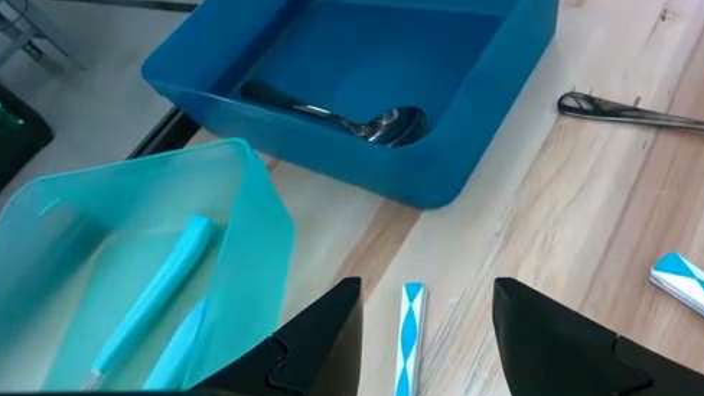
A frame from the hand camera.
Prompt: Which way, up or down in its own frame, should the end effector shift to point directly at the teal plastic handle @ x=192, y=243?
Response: down

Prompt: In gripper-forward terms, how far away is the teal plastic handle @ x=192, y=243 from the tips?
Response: about 18.3 centimetres

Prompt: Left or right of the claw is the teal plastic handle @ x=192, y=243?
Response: left

